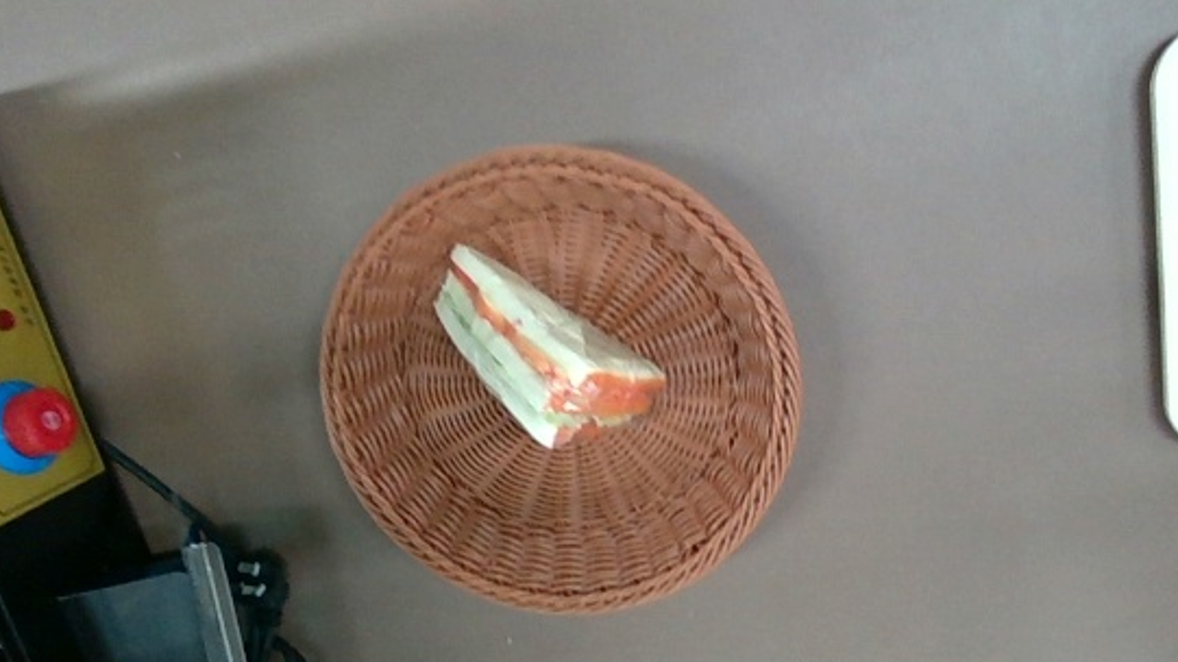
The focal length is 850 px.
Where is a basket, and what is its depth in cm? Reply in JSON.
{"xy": [626, 562], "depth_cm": 54.7}
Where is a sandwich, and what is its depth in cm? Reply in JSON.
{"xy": [543, 345], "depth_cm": 45.2}
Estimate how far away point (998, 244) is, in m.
0.537
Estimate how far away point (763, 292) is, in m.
0.496
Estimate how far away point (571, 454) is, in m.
0.556
